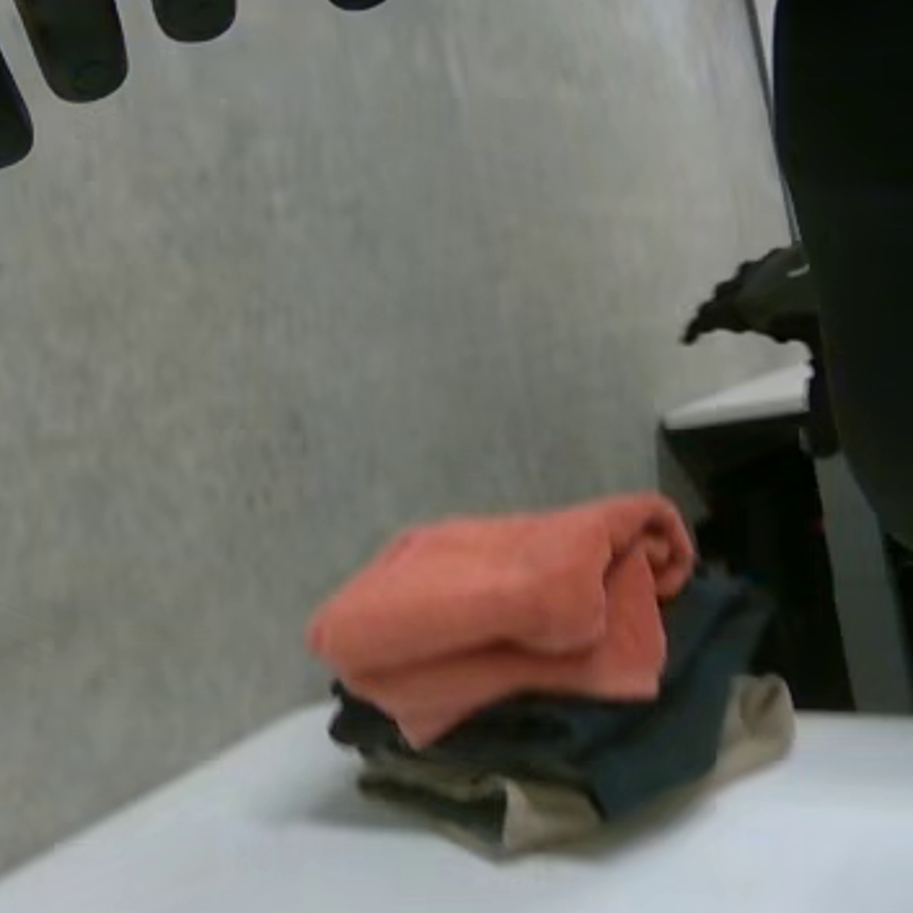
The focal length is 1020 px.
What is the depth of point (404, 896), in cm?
57.8
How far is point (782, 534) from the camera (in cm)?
188.2
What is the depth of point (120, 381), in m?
0.88
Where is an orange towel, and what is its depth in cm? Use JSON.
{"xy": [479, 609], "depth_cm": 57.9}
